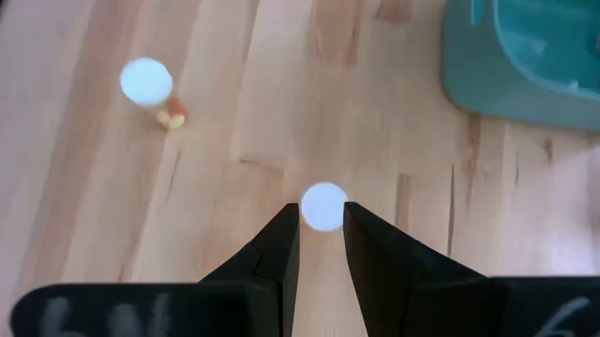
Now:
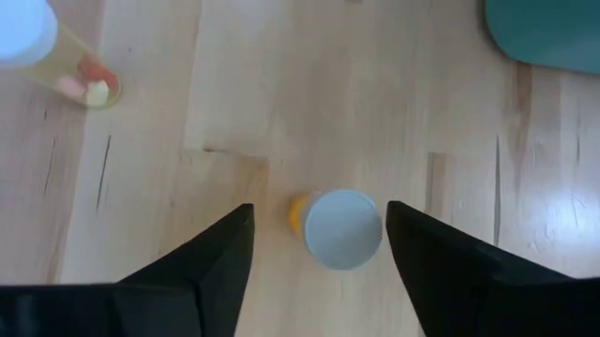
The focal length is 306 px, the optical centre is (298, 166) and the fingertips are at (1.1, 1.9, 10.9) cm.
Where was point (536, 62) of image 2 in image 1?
[481, 112]
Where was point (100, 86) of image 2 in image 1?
[179, 116]
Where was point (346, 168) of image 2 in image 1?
[338, 180]
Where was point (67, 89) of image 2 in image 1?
[161, 119]
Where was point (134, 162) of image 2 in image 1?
[194, 167]
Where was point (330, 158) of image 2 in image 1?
[327, 172]
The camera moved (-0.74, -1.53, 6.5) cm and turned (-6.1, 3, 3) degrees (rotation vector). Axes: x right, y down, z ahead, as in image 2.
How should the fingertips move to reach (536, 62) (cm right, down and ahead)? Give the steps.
Match in image 1: (481, 112)
Lens distortion: small
Without the rotation = (481, 112) rotated by (6.1, -3, -3) degrees = (460, 71)
Disparity in x = 460 - 536 = -76 px
Pixels from centre = 460 - 298 = 162 px
Depth = (focal length * move right - pixels from centre * move ahead) / disparity = (306 * (-0.74) - 162 * 6.5) / (-76) = (-226.44 - 1053) / (-76) = -1279.44 / (-76) = 16.8 cm
Right of the camera ~ 13.3 cm
Down from the camera ~ -5.8 cm
Offset = (right, down, depth) - fingertips = (13.3, -5.8, 16.8) - (1.1, 1.9, 10.9) = (12.2, -7.7, 5.9) cm
Between the fingers? no
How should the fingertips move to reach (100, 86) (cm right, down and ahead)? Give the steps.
Match in image 1: (179, 116)
Lens distortion: small
Without the rotation = (179, 116) rotated by (6.1, -3, -3) degrees = (154, 87)
Disparity in x = 154 - 100 = 54 px
Pixels from centre = 154 - 298 = -144 px
Depth = (focal length * move right - pixels from centre * move ahead) / disparity = (306 * (-0.74) - (-144) * 6.5) / 54 = (-226.44 - (-936)) / 54 = 709.56 / 54 = 13.1 cm
Right of the camera = (x - centre x) * depth / focal length = (100 - 298) * 13.1 / 306 = -8.5 cm
Down from the camera = (y - centre y) * depth / focal length = (86 - 166) * 13.1 / 306 = -3.4 cm
Offset = (right, down, depth) - fingertips = (-8.5, -3.4, 13.1) - (1.1, 1.9, 10.9) = (-9.6, -5.3, 2.2) cm
Between the fingers? no
